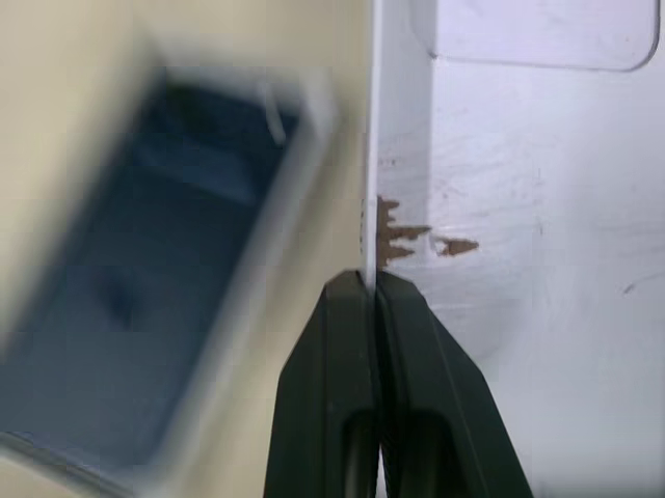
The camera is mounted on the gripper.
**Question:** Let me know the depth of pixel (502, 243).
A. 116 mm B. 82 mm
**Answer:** A. 116 mm

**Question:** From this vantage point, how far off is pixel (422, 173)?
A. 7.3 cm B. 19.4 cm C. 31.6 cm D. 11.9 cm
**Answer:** D. 11.9 cm

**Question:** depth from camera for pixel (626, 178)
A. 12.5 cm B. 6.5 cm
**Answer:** A. 12.5 cm

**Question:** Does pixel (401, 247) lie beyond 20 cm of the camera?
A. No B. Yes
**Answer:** A. No

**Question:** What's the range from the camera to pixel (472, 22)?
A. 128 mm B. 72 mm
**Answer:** A. 128 mm

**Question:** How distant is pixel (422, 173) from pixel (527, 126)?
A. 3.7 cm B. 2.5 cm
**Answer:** A. 3.7 cm

